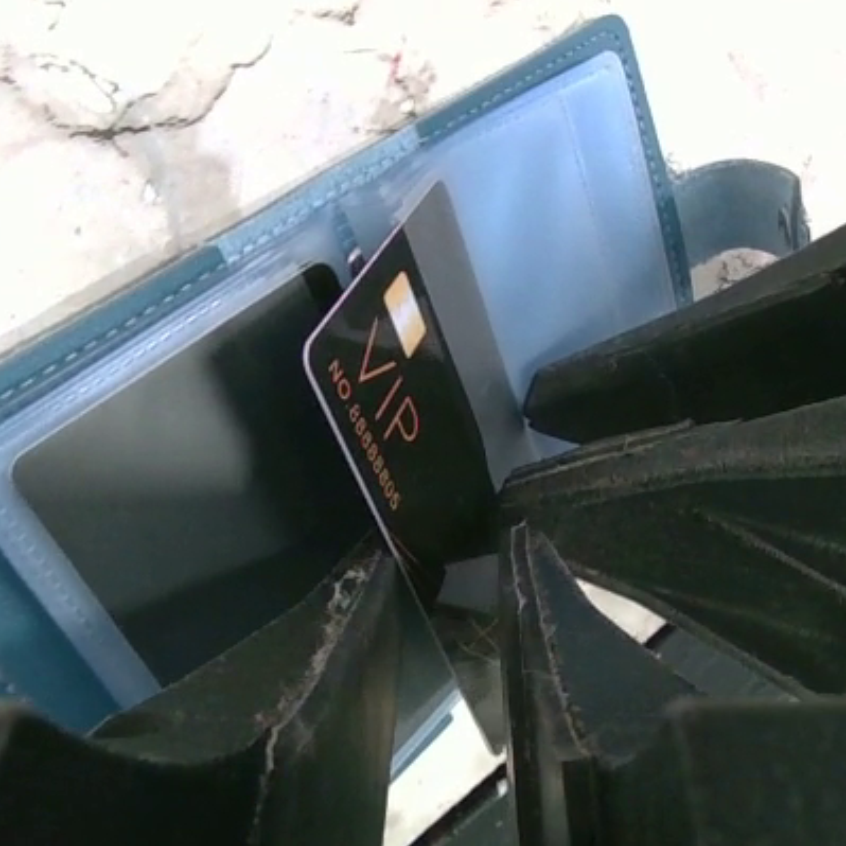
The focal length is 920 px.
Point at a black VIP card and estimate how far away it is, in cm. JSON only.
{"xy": [382, 367], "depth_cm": 13.1}
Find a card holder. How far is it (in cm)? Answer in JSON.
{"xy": [539, 145], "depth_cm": 17.3}
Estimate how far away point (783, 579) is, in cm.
14.8
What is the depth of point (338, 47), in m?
0.143
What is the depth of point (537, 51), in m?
0.172
